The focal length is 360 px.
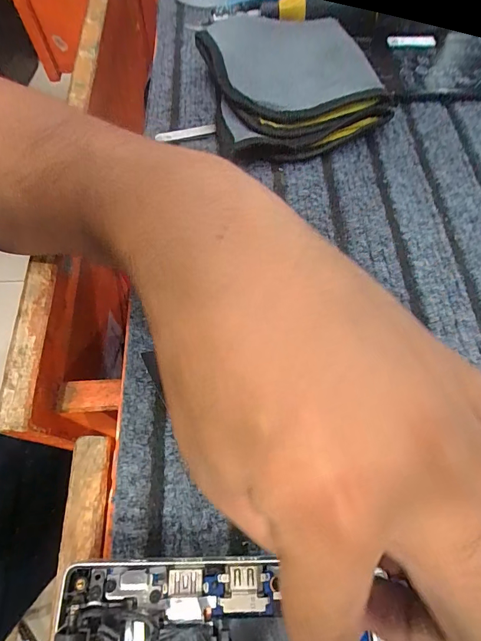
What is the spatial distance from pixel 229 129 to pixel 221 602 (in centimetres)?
25.7

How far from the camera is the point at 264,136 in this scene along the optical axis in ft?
0.768

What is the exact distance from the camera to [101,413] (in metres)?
0.198

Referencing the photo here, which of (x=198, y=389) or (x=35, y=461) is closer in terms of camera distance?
(x=198, y=389)

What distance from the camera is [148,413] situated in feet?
0.566

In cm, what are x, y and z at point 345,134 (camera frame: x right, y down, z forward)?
(7.4, -13.2, 25.2)

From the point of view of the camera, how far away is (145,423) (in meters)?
0.170

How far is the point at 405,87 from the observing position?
278mm

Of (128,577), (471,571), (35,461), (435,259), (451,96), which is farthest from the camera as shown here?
(35,461)

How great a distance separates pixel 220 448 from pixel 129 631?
0.332ft

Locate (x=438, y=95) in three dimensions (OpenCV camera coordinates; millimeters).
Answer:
(157, -178, 282)

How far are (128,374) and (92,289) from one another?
0.105 m

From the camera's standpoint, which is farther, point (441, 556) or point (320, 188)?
point (320, 188)

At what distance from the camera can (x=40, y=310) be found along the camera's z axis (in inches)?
7.71

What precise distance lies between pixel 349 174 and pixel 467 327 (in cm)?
12.3

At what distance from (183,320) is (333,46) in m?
0.289

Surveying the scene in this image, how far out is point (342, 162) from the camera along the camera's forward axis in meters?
0.245

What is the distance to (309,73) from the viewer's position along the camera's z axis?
0.841ft

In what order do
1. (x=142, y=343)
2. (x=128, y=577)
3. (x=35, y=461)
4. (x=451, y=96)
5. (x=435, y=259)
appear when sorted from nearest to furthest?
1. (x=128, y=577)
2. (x=142, y=343)
3. (x=435, y=259)
4. (x=451, y=96)
5. (x=35, y=461)

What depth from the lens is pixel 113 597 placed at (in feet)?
0.433

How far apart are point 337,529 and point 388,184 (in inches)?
9.18

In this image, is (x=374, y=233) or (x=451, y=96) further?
(x=451, y=96)

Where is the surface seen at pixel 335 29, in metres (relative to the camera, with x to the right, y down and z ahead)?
(0.075, -0.232, 0.283)
